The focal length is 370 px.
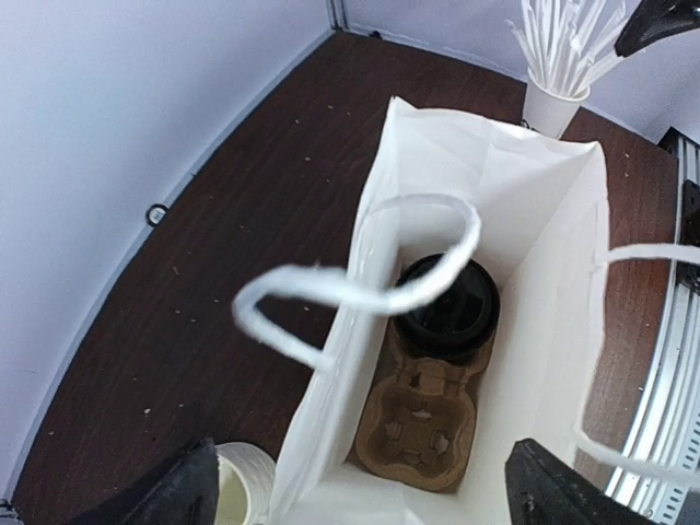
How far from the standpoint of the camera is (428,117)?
0.17 metres

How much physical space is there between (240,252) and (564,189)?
395 millimetres

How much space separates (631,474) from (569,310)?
1.074 feet

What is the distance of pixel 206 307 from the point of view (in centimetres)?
44.2

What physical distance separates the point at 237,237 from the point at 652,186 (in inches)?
24.72

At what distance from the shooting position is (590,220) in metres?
0.15

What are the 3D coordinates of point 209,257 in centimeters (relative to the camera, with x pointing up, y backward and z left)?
(2.2, -47.0, 20.4)

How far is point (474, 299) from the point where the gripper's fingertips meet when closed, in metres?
0.21

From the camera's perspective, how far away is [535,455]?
3.08 inches

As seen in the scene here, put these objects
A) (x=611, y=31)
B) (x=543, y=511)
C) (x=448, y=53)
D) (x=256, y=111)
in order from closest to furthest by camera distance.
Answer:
(x=543, y=511) → (x=611, y=31) → (x=256, y=111) → (x=448, y=53)

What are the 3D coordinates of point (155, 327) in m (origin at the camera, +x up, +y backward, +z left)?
(-0.073, -0.440, 0.274)

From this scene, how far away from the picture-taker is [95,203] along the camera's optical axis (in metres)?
0.42

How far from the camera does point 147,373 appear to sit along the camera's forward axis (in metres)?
0.42

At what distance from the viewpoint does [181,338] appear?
0.43 meters

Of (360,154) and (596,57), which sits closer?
(596,57)

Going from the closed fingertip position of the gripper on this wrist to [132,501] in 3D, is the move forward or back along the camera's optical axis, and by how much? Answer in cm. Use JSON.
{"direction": "back", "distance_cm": 3.7}

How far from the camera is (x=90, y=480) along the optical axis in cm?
36.3

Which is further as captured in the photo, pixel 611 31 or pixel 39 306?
pixel 39 306

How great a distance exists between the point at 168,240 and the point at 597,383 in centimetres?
60.0

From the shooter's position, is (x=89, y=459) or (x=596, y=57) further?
(x=89, y=459)

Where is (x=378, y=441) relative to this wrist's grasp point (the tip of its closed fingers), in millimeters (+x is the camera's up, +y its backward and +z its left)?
(-120, -259, -19)

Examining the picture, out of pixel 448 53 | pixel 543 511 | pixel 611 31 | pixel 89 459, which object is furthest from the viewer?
pixel 448 53

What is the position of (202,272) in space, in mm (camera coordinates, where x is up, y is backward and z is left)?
(1, -463, 210)

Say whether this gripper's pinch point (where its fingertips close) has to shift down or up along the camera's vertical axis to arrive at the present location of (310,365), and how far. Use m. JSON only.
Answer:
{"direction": "down", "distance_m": 0.051}

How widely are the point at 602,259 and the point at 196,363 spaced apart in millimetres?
431

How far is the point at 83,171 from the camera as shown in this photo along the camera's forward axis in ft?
1.26

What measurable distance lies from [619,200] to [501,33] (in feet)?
1.21
